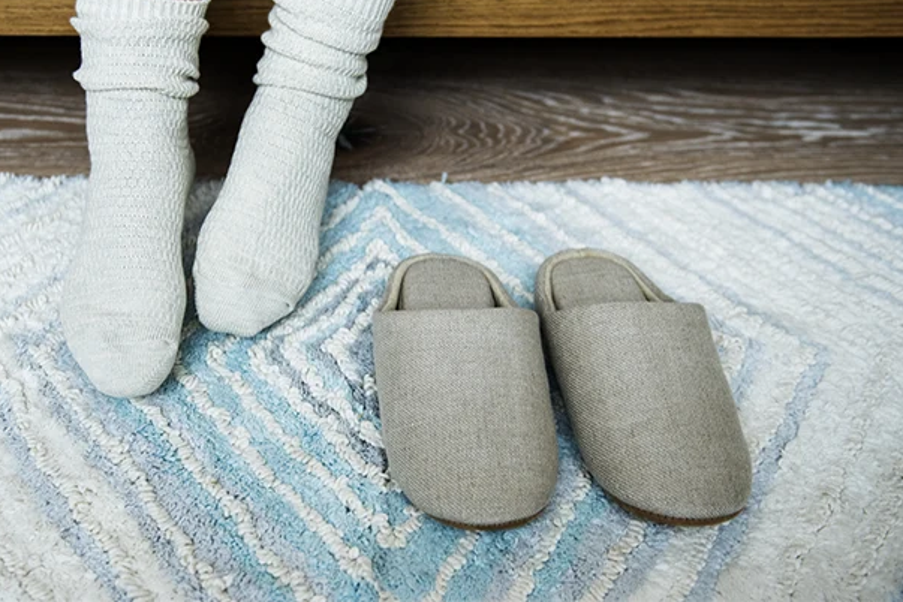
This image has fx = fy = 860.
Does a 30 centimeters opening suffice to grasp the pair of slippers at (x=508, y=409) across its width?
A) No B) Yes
B)

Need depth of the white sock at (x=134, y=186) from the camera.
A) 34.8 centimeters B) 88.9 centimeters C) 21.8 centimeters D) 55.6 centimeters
D)

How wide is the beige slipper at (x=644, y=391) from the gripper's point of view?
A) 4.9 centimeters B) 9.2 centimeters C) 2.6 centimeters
B)

